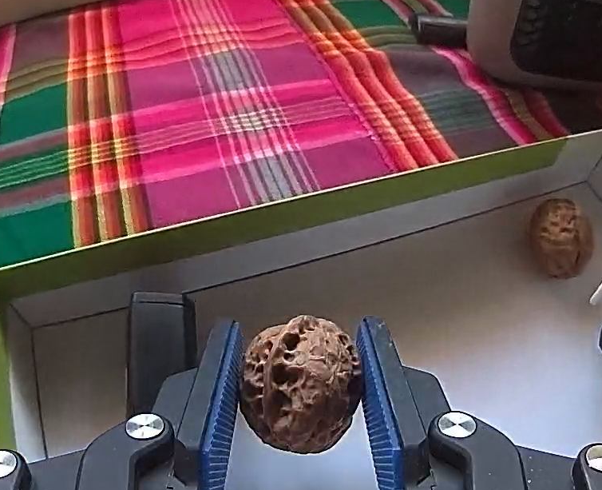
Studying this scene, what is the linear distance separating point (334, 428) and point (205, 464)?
39mm

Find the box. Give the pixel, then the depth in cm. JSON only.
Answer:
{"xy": [218, 233], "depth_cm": 13.8}

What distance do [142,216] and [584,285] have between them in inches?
6.69

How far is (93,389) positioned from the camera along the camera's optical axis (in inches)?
5.34

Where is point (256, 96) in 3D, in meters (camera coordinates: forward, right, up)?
(0.216, -0.020, 0.067)

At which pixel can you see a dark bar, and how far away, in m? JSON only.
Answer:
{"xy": [160, 343], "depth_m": 0.121}

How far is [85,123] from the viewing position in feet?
0.65

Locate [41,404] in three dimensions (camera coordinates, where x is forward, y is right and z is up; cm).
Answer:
(13.0, -7.9, -5.0)

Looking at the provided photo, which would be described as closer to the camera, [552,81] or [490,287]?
[490,287]

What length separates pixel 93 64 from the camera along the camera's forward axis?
22.3cm

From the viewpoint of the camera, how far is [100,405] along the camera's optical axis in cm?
13.3

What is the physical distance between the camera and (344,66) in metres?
0.23

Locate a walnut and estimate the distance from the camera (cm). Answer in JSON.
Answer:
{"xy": [299, 384], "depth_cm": 10.0}

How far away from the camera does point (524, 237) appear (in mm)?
179

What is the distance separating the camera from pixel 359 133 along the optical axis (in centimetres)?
20.6

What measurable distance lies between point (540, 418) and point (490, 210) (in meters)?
0.08

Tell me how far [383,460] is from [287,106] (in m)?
0.17

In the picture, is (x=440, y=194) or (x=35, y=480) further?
(x=440, y=194)

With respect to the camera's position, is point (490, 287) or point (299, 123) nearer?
point (490, 287)

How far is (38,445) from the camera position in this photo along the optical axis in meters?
0.12
